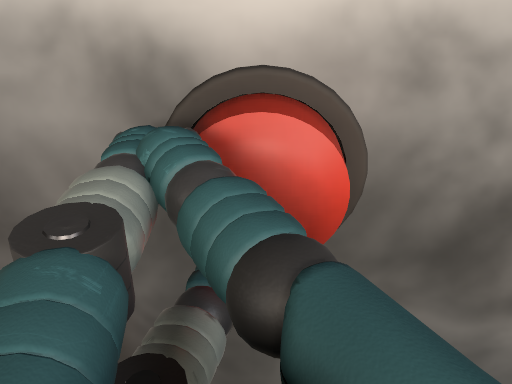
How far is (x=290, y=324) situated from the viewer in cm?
6.1

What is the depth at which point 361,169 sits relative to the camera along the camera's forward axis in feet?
0.498

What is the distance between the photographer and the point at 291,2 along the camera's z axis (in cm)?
13.1

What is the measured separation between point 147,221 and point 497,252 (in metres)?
0.134

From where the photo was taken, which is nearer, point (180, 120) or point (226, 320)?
point (226, 320)

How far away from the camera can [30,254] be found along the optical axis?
71 mm

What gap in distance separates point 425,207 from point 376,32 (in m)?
0.062

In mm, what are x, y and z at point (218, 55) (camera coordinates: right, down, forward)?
(-11, -40, 139)

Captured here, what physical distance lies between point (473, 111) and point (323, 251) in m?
0.098

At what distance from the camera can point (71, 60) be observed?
0.463ft

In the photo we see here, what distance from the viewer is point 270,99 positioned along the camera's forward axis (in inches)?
5.43

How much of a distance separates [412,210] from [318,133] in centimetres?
5.4

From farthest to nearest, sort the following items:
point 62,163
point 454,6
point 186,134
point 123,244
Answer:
point 62,163, point 454,6, point 186,134, point 123,244

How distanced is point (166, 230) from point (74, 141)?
0.043 meters

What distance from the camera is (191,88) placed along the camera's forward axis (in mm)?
144

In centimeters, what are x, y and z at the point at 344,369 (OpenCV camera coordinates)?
(1.0, 2.0, 5.4)

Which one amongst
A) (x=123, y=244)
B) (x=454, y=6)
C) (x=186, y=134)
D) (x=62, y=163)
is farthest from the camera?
(x=62, y=163)

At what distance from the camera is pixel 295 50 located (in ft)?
0.452

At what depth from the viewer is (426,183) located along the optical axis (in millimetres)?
158

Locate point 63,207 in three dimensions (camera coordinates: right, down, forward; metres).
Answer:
(-0.033, 0.003, 0.083)

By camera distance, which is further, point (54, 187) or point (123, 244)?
point (54, 187)

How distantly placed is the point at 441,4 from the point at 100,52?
0.097 metres

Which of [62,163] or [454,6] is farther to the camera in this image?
[62,163]
